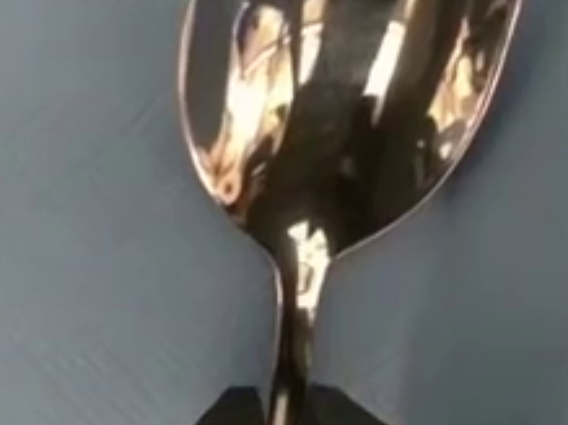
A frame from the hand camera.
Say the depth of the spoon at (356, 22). 9.8cm.
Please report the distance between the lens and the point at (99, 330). 11.6cm.
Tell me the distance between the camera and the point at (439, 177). 10.4cm.
